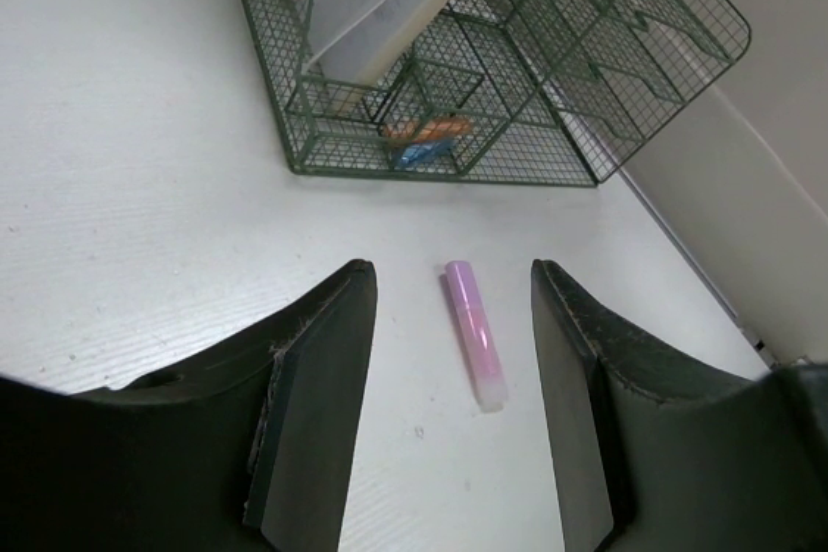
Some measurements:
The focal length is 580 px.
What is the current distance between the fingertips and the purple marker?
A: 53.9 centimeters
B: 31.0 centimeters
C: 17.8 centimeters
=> B
